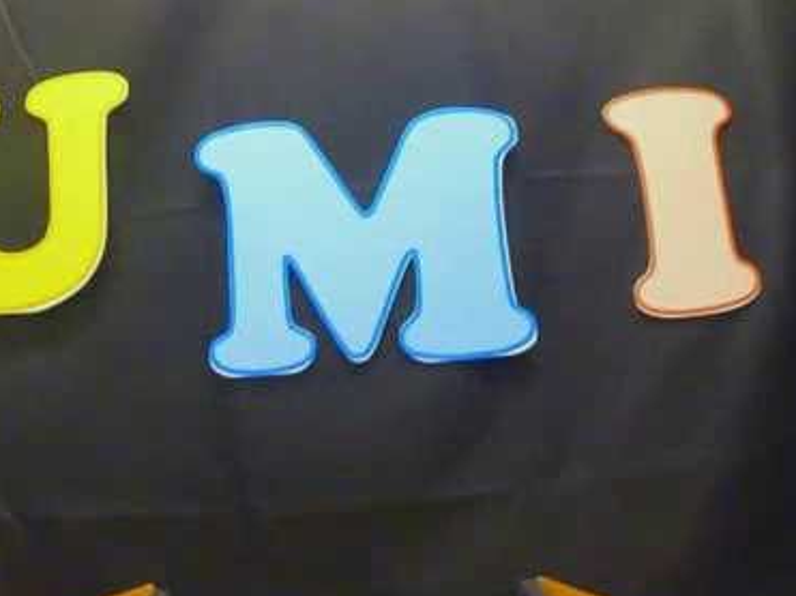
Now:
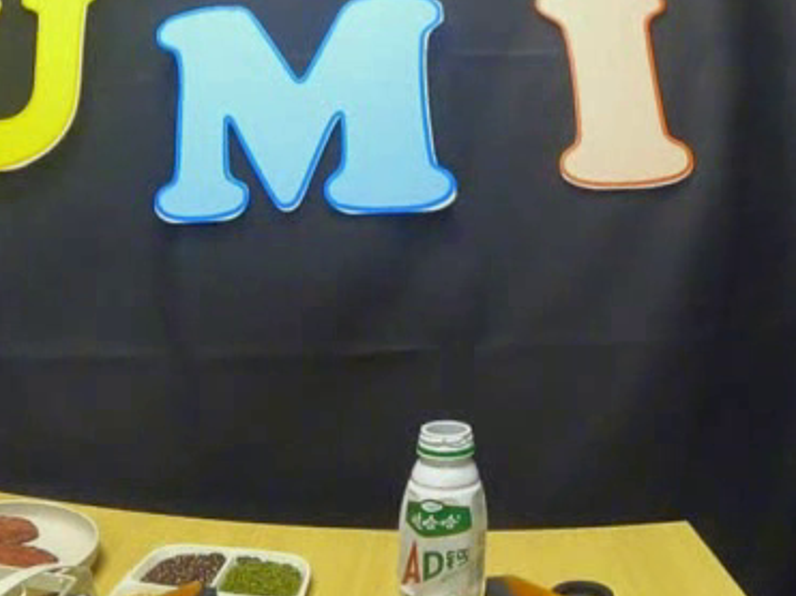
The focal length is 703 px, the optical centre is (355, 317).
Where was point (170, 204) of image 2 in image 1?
[227, 357]
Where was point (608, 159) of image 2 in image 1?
[680, 285]
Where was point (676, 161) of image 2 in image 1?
[745, 283]
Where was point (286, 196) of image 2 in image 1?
[357, 345]
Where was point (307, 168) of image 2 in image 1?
[380, 314]
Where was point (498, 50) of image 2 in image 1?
[568, 169]
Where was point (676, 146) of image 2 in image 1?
[745, 267]
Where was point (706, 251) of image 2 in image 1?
[768, 367]
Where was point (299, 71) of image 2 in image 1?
[363, 203]
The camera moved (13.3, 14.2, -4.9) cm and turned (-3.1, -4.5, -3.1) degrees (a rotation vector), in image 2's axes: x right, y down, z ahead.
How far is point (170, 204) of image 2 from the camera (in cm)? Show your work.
In image 1: (227, 357)
Lens distortion: too large to triangulate
Depth by eye ≈ 77.4 cm
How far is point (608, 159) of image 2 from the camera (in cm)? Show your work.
In image 1: (680, 285)
Lens distortion: too large to triangulate
Depth by eye ≈ 73.3 cm
